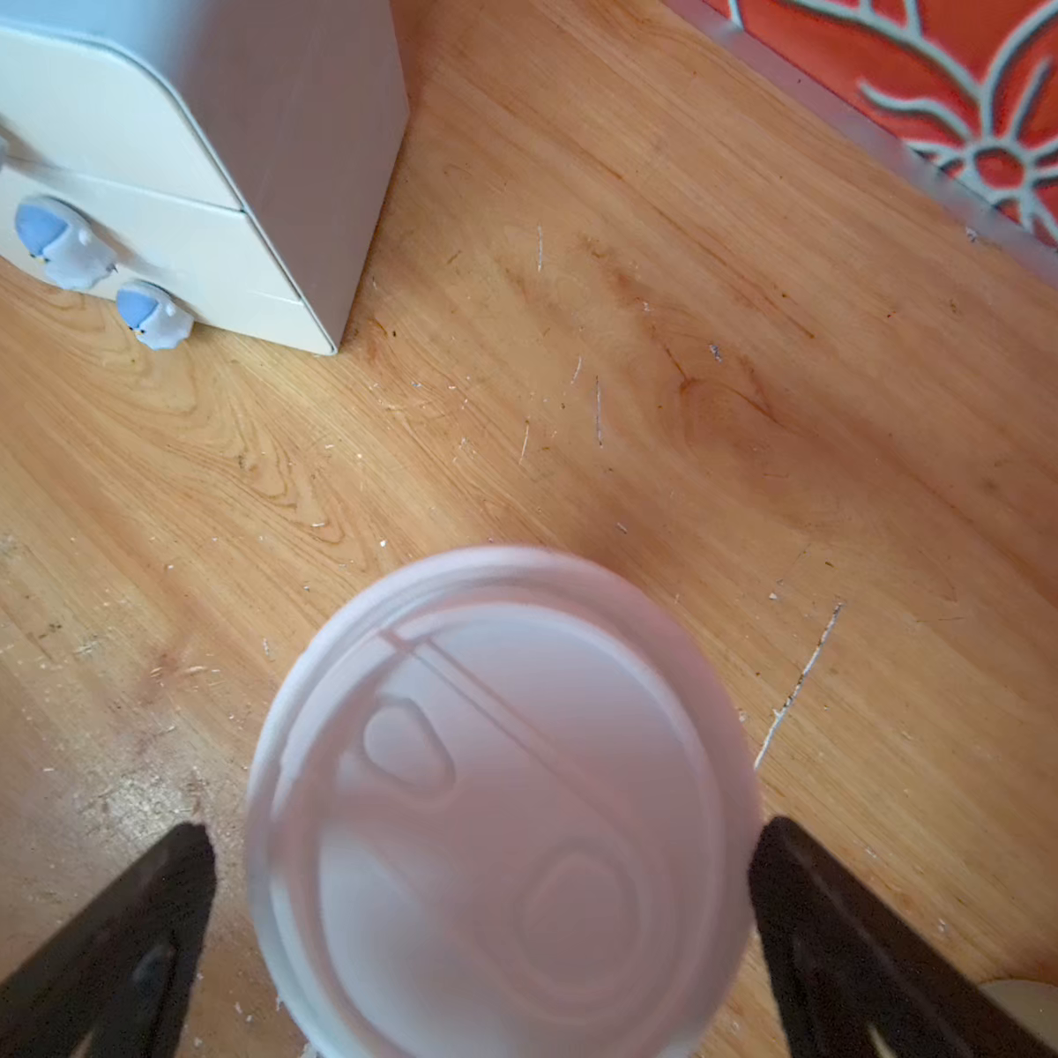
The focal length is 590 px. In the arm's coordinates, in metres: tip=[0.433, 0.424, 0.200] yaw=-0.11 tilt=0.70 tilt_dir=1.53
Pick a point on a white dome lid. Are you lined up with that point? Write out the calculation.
White dome lid: at (503, 795)
Where the gripper would land, going straight down: (486, 854)
Offset right in the image ≈ 0.003 m
Offset up in the image ≈ 0.008 m
Image right, in the arm's axes = (cos(yaw), sin(yaw)) = (cos(-0.11), sin(-0.11)) = (0.994, -0.110)
Image up, in the arm's axes = (-sin(yaw), cos(yaw)) = (0.110, 0.994)
Move = offset right * image right + offset up * image up = 0.003 * (0.994, -0.110) + 0.008 * (0.110, 0.994) = (0.004, 0.008) m
Target = tip + move = (0.433, 0.424) + (0.004, 0.008) = (0.437, 0.432) m
Length of the move = sqrt(0.004^2 + 0.008^2) = 0.009 m
Lined up (within 0.02 m)? 0.009 < 0.02, so yes
